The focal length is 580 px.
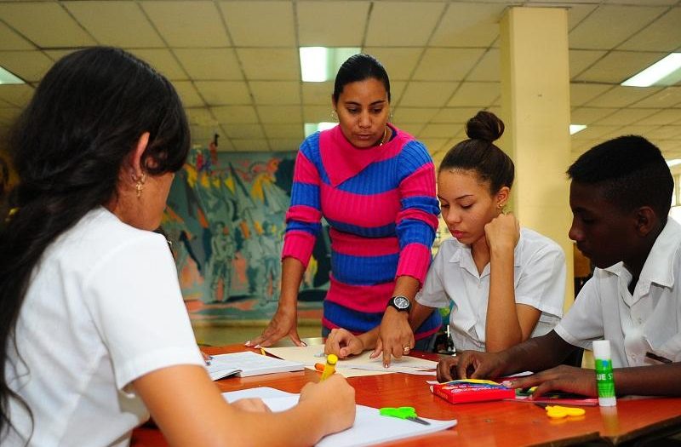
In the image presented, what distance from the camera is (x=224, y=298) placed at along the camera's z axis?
8570 mm

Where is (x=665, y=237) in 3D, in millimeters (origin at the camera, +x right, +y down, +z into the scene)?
(687, 31, 1224)

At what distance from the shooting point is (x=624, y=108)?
6324 millimetres

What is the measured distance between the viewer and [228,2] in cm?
379

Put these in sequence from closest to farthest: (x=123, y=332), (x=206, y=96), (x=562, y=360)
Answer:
(x=123, y=332) < (x=562, y=360) < (x=206, y=96)

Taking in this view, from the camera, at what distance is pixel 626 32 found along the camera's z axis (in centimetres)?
434

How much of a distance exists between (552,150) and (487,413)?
11.2ft

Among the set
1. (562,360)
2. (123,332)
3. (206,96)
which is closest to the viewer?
(123,332)

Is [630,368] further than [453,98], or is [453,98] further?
[453,98]

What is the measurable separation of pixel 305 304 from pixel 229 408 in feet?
26.5

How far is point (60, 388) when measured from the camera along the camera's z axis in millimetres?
666

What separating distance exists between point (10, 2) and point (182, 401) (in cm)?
399

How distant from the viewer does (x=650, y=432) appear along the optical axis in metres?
0.83

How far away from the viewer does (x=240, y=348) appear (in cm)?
182

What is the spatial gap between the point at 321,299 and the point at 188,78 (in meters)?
4.48

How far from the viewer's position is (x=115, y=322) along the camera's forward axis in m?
0.62

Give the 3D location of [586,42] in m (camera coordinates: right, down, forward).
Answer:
(1.92, -1.41, 4.51)

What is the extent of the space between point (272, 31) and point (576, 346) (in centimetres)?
343

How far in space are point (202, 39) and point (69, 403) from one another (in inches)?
160

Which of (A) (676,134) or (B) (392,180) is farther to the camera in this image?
(A) (676,134)

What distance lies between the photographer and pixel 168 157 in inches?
31.0

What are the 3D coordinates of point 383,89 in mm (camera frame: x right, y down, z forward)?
(131, -407, 1761)

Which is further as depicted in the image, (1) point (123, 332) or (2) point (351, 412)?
(2) point (351, 412)
